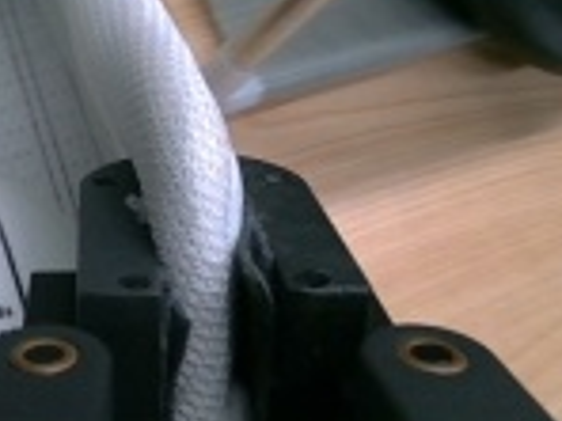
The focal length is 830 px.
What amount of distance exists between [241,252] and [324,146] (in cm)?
18.0

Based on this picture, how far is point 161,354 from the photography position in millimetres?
80

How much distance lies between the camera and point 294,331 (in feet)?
0.264

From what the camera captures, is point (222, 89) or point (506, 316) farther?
point (506, 316)

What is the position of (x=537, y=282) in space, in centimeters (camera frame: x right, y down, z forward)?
(8.4, 2.5, 30.2)

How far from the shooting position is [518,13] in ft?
0.961

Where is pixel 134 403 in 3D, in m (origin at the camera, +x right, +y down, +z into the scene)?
(-0.014, 0.019, 0.079)

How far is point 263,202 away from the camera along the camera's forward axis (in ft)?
0.322

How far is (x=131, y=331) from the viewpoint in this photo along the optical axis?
0.258 ft

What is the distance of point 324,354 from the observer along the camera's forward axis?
8.2 cm

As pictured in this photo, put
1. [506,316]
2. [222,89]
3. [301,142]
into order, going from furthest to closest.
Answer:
[506,316]
[301,142]
[222,89]

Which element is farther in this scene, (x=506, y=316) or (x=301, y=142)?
(x=506, y=316)

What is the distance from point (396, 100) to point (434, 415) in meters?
0.233

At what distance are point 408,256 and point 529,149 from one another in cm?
8.0

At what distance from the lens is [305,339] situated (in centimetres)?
8.1

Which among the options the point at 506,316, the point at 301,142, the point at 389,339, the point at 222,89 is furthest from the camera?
the point at 506,316

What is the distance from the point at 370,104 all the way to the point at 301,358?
0.700 feet

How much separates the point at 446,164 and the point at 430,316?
5.7 cm

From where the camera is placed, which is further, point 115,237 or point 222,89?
point 222,89

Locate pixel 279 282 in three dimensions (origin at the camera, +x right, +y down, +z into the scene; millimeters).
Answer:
(0, 7, 83)

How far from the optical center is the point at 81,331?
0.255 feet

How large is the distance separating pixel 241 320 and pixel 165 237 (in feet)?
0.040

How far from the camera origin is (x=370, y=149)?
280 millimetres
